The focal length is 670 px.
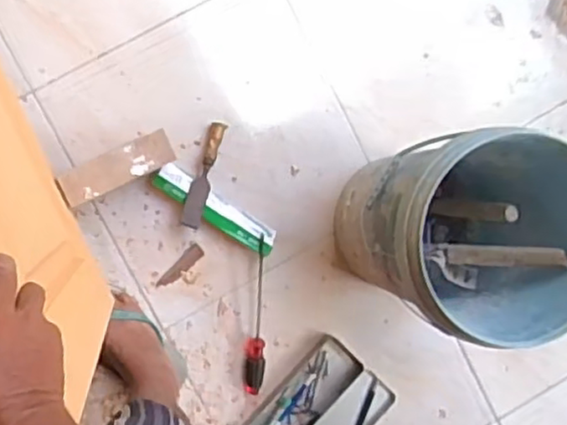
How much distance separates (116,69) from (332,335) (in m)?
0.653

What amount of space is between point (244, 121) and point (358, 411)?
0.605 m

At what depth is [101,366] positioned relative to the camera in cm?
118.8

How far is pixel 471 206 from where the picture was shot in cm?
127.8

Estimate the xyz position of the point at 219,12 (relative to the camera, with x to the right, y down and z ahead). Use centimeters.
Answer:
(-12.4, -37.3, 123.5)

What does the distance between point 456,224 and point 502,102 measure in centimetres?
28.9

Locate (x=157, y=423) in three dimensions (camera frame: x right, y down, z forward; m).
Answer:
(-0.167, 0.274, 0.855)

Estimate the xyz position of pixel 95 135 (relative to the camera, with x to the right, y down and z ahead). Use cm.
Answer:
(-34.2, -14.1, 117.2)

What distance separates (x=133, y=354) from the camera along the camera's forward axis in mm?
1125

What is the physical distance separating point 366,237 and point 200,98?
39.2 centimetres

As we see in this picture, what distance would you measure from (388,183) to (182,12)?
1.602 ft

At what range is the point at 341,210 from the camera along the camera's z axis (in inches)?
51.00

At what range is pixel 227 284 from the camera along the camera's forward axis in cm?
125.7

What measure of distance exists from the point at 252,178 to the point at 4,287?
0.788 metres

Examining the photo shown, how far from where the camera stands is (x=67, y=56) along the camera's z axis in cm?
116.7

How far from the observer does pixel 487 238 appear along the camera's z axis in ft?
4.156

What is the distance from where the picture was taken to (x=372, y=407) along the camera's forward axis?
135.9 cm

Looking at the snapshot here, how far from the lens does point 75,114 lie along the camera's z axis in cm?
116.4
